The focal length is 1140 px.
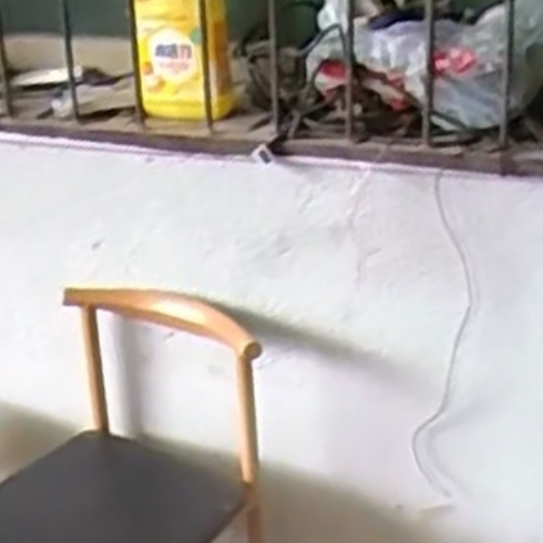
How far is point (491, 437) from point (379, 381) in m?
0.196

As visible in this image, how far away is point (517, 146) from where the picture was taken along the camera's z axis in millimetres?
1641

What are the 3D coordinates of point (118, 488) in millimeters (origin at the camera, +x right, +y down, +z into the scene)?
(-240, 342, 1779)

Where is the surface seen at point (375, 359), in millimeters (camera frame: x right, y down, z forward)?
(161, 137, 1758)

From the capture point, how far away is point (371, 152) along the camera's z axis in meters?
1.640

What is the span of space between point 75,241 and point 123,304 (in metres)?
0.138

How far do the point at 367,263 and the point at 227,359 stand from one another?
0.297m

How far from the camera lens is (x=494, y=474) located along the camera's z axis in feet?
5.801

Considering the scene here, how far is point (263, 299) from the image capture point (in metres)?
1.756

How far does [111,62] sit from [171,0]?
17.2cm

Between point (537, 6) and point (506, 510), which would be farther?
point (506, 510)

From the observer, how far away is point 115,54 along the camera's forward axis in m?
1.878

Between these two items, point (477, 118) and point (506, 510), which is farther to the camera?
point (506, 510)

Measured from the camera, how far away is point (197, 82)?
5.713 ft

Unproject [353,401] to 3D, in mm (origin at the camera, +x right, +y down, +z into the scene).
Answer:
(131, 207, 1797)

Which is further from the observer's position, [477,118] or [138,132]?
[138,132]

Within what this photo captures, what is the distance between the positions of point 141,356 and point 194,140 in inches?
14.72

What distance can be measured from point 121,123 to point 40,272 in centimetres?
29.8

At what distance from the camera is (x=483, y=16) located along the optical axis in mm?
1613

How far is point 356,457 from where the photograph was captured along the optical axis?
1834mm

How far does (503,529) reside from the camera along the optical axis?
1796mm
